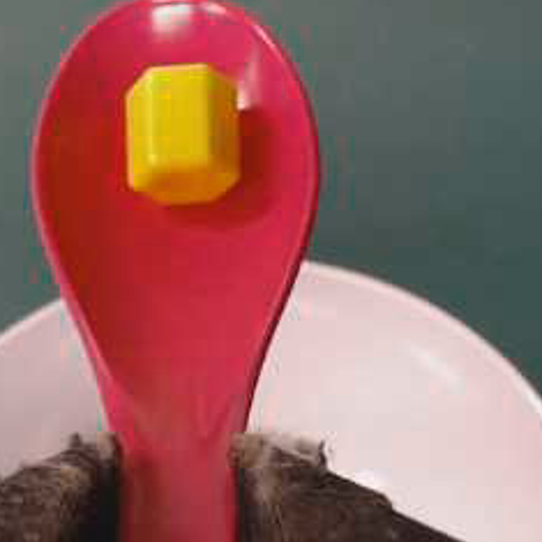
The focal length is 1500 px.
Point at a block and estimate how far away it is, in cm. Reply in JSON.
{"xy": [185, 134], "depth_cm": 14.8}
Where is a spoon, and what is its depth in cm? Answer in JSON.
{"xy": [176, 280], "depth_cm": 15.2}
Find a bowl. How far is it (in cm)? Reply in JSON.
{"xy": [439, 407], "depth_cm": 33.5}
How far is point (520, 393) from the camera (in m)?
0.312
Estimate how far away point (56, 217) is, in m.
0.156
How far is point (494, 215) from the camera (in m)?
0.413
